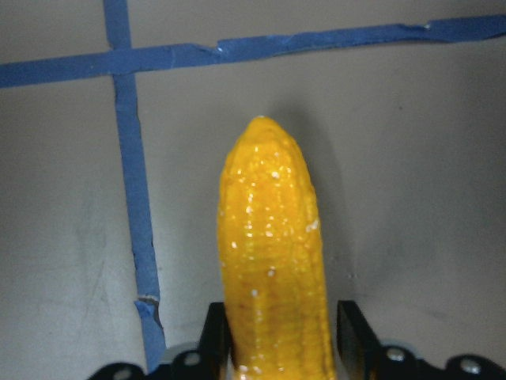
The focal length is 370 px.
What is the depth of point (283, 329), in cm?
13.2
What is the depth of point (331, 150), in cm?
15.9
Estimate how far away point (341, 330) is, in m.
0.15
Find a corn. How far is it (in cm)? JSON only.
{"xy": [269, 239], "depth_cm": 13.1}
